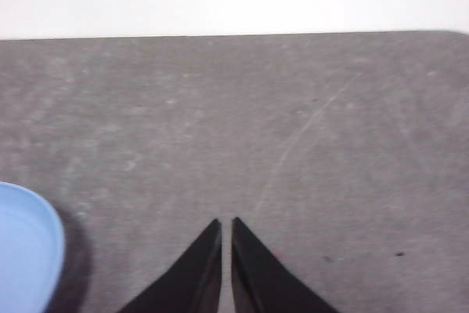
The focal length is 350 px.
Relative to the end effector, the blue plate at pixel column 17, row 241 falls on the left.
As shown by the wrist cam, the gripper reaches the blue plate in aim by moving down.
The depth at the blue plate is 26.3 centimeters.
